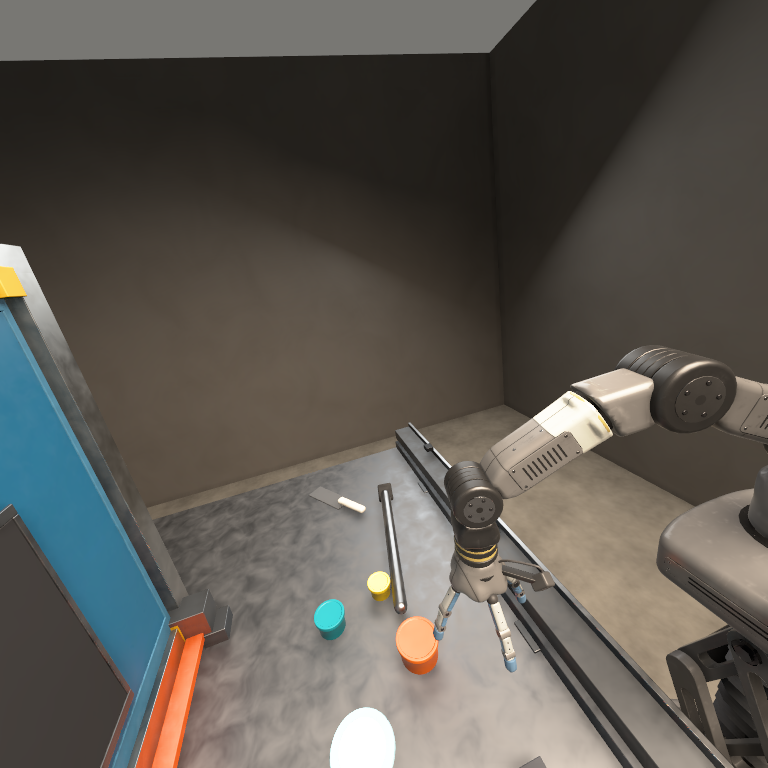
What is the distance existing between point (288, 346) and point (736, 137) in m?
2.75

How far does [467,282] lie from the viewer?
3050mm

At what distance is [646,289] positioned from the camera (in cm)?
188.5

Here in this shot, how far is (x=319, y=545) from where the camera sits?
1103mm

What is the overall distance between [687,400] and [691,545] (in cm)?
30.6

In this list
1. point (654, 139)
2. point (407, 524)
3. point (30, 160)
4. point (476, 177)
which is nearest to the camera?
point (407, 524)

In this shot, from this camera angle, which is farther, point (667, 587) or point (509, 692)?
point (667, 587)

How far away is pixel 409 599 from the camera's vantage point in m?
0.88

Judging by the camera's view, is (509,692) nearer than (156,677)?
Yes

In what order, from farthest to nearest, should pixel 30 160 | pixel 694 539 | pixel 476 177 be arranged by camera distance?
pixel 476 177 > pixel 30 160 > pixel 694 539

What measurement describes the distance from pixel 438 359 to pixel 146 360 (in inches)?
94.88

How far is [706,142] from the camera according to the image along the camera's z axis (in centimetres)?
148.9

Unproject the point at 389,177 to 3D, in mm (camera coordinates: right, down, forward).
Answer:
(43, -1632, 2618)

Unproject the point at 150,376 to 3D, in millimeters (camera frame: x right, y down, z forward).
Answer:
(-1779, -57, 2523)

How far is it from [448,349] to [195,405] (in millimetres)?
2258

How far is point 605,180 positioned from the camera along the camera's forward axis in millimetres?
1958

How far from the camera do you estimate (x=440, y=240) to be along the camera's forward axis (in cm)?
287.2

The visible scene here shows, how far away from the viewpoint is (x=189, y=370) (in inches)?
101.93

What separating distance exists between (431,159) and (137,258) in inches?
91.53

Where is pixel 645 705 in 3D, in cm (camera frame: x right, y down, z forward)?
(43.9, 53.9, 55.6)

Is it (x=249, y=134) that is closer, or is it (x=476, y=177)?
(x=249, y=134)

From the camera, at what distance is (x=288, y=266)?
8.486ft

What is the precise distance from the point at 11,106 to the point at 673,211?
3.72 m
